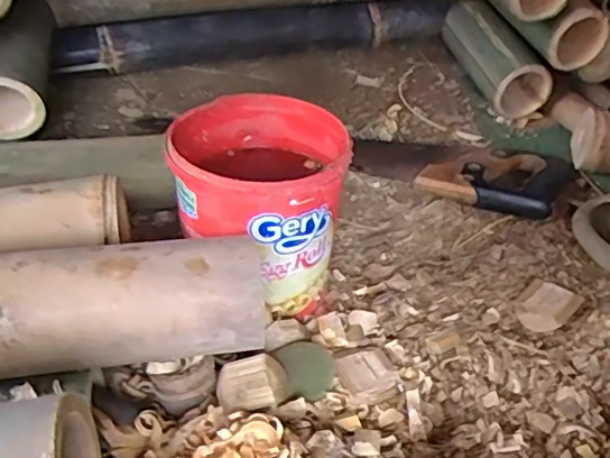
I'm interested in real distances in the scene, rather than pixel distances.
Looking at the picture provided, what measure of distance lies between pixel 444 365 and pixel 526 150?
13.09 inches

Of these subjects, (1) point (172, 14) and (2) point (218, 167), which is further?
(1) point (172, 14)

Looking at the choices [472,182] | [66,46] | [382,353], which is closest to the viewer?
[382,353]

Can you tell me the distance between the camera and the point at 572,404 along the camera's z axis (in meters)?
0.484

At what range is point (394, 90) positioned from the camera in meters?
0.890

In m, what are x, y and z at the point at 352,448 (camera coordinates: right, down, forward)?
(0.033, 0.152, 0.427)

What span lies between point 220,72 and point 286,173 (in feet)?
1.165

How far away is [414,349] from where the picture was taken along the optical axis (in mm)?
527

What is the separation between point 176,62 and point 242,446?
22.87 inches

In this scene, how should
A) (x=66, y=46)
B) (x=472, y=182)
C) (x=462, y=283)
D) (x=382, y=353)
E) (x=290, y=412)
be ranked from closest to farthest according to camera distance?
1. (x=290, y=412)
2. (x=382, y=353)
3. (x=462, y=283)
4. (x=472, y=182)
5. (x=66, y=46)

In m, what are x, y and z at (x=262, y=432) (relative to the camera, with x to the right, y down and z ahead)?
(-0.028, 0.134, 0.409)

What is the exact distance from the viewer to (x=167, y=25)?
80.1 centimetres

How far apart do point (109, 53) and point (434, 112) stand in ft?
1.396

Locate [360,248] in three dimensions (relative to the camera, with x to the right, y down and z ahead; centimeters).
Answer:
(5.5, 2.0, 62.4)

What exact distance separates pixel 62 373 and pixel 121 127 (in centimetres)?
42.4

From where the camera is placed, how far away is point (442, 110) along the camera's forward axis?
33.75 inches

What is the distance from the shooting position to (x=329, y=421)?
0.460m

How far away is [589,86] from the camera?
0.800 meters

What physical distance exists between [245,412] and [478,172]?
15.60 inches

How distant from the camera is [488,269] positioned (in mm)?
605

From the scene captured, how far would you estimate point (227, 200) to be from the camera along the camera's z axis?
0.451 metres

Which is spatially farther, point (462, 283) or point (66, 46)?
point (66, 46)

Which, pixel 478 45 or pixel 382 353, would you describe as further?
pixel 478 45
